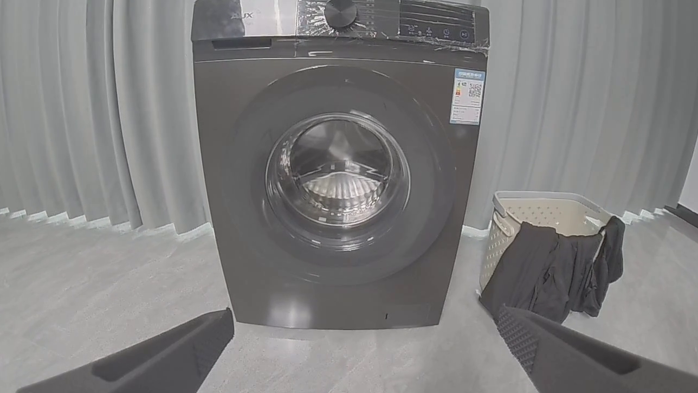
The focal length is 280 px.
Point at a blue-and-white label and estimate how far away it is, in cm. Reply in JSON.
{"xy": [466, 98], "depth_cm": 54.2}
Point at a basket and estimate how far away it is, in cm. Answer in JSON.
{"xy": [572, 213], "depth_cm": 87.8}
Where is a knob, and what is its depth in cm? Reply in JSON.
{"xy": [340, 11], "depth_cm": 46.7}
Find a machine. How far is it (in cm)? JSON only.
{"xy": [340, 109], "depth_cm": 51.6}
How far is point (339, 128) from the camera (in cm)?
55.4
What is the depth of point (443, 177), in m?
0.554
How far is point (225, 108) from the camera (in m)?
0.531
